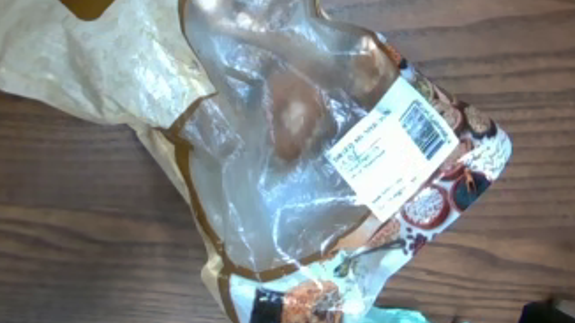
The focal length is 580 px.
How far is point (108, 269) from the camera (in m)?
0.25
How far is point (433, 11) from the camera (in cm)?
27.1
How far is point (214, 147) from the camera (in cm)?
21.5
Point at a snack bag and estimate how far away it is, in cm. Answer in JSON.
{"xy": [127, 7], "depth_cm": 19.9}
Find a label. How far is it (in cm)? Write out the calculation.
Position in the image: (390, 152)
Endpoints: (354, 190), (433, 109)
Apparent size = √((433 - 354)² + (190 - 109)²) = 113 px
Real size ≈ 4.7 cm
Depth = focal length × real size / apparent size = 580 × 4.7 / 113 = 24.1 cm
